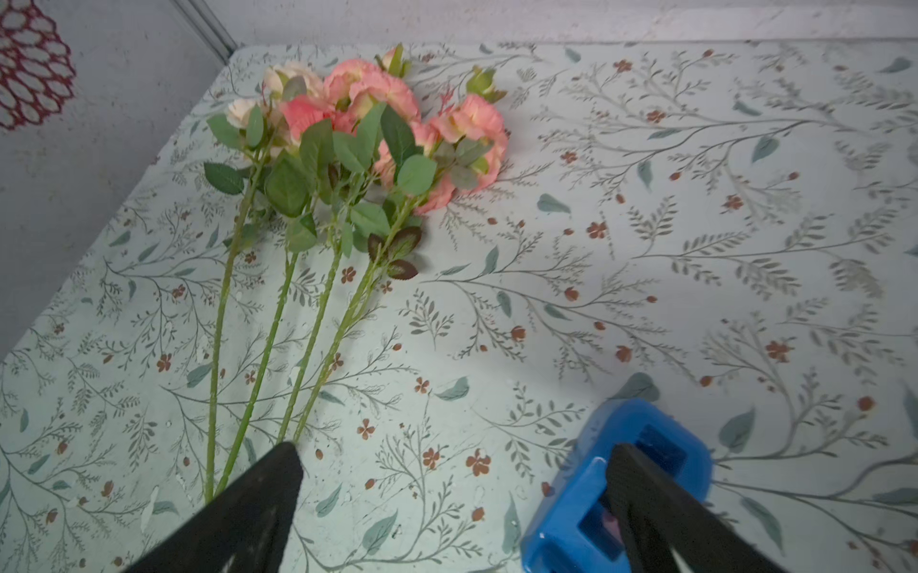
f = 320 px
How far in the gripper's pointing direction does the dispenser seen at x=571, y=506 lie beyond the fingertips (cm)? 4.9 centimetres forward.
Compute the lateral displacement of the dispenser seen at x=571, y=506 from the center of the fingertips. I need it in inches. Just about 2.6 inches right.
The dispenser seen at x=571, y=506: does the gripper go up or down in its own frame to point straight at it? You'd move down.
